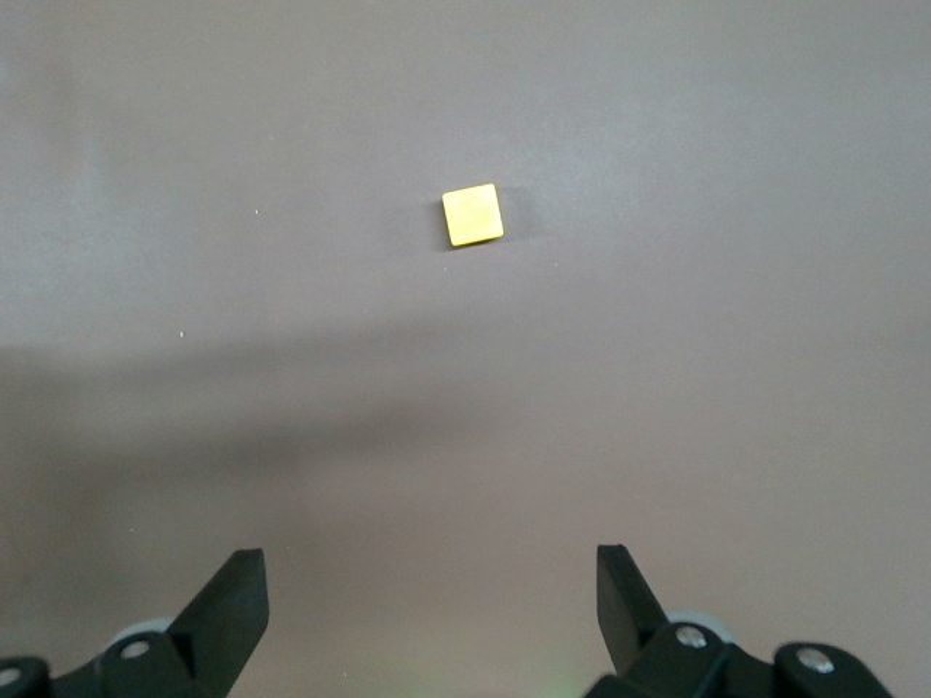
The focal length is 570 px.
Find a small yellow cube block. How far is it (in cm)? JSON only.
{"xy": [473, 214], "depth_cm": 52.8}
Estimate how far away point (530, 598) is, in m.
0.648
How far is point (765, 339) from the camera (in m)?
0.594
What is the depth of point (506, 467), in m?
0.619
